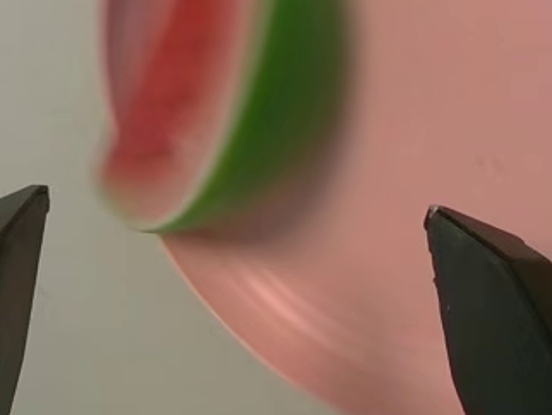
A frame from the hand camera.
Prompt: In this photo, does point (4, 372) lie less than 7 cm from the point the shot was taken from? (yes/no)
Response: no

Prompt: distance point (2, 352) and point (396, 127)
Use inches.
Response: That's roughly 5.1 in.

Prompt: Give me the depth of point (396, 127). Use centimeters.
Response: About 19.4 cm.

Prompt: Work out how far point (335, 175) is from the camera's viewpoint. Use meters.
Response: I'd say 0.214 m.

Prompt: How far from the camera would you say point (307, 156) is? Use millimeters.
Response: The depth is 217 mm.

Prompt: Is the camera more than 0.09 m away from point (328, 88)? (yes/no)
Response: yes

